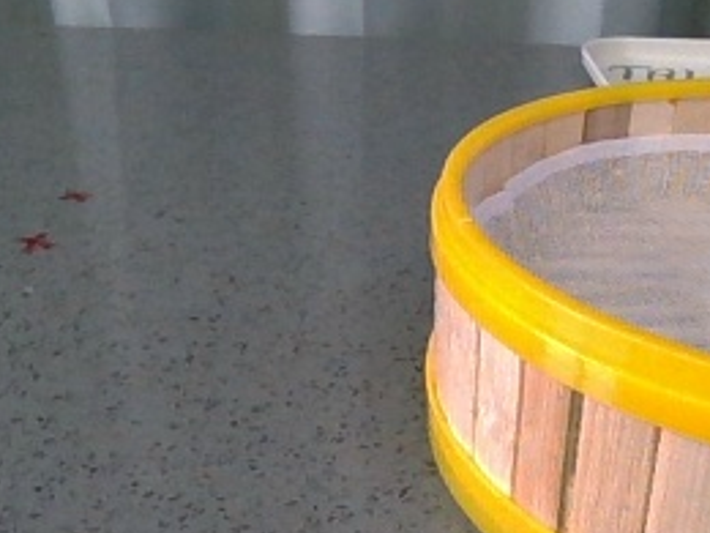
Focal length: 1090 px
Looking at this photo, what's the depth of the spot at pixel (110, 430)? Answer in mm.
294 mm
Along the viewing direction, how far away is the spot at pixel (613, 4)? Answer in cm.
70.6 cm
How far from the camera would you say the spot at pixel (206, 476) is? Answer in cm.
27.2 cm
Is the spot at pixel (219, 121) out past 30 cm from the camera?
yep
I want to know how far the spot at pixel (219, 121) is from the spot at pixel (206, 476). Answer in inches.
12.4 in
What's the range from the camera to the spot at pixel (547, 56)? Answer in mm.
702 mm
